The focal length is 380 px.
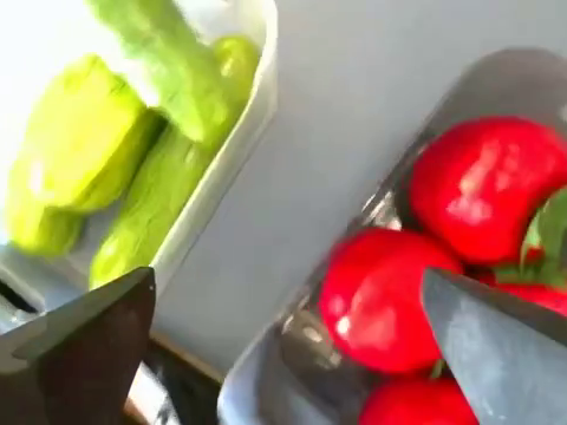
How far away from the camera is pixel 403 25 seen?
233 mm

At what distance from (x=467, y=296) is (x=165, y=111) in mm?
145

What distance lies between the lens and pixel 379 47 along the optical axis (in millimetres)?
234

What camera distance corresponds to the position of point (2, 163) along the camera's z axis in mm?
275

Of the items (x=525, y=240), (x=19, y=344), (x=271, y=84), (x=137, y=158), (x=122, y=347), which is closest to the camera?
(x=19, y=344)

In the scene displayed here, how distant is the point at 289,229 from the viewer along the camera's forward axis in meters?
0.240

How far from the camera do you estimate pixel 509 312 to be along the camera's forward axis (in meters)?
0.079

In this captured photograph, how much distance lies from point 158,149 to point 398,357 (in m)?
0.158

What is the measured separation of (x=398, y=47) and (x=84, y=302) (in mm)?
223

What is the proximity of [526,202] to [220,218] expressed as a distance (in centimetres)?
16.3

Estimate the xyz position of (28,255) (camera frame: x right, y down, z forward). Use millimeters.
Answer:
(-171, 29, 244)

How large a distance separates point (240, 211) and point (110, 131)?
0.091m

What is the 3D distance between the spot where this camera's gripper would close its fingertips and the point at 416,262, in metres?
0.080

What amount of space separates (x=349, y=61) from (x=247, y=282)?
0.494 ft

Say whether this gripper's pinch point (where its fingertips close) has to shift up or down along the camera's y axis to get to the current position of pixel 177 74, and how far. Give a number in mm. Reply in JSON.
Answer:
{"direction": "up", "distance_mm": 82}

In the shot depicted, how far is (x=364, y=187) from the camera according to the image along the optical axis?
23.4cm

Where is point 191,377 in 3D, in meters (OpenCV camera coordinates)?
(-0.057, 0.102, 0.231)

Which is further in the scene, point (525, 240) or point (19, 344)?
point (525, 240)

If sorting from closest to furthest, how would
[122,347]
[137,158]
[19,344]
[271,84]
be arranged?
[19,344]
[122,347]
[137,158]
[271,84]

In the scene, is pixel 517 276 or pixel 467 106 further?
pixel 467 106

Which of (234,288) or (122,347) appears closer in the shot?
(122,347)

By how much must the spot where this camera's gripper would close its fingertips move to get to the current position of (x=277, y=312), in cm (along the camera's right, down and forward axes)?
(-0.7, 4.2, 13.0)

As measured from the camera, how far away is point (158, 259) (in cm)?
19.5

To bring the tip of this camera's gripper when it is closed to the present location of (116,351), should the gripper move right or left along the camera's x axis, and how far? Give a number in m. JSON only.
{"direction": "left", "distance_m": 0.039}

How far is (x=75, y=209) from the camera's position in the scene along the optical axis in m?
0.196

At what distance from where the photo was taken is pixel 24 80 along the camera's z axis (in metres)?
0.278

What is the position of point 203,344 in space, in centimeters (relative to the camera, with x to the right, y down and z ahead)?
(-5.2, 8.6, 24.5)
